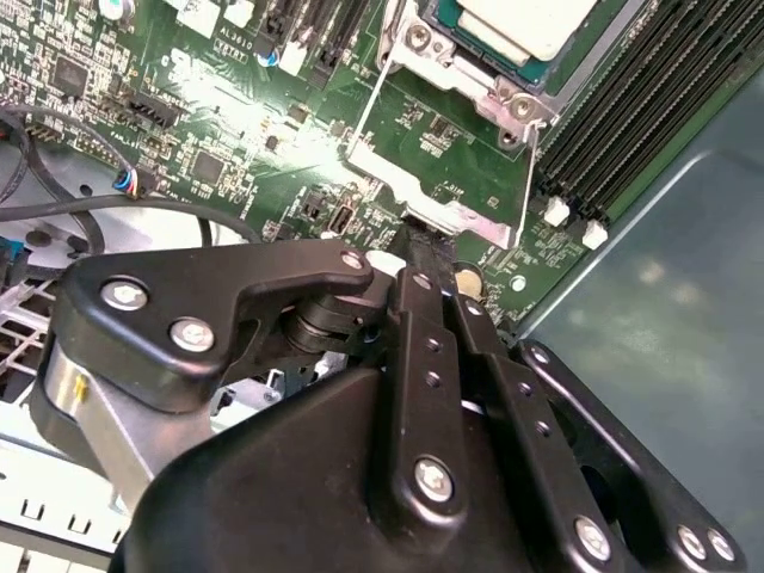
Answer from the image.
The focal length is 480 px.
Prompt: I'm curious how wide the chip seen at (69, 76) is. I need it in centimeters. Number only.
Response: 1.2

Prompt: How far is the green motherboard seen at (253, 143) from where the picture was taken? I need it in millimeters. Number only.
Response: 192

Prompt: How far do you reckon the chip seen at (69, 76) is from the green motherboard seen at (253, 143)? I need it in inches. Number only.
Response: 2.8

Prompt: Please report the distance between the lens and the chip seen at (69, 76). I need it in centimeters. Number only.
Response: 17.9

